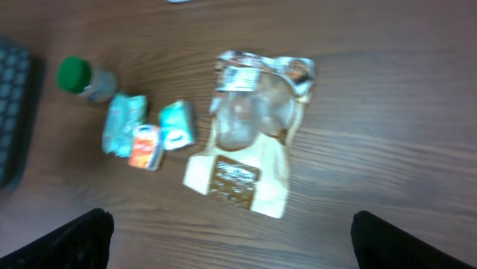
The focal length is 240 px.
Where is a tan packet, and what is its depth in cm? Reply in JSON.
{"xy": [237, 172], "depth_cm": 33.3}
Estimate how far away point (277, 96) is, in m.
0.337
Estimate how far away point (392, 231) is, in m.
0.074
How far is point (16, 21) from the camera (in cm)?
70.8
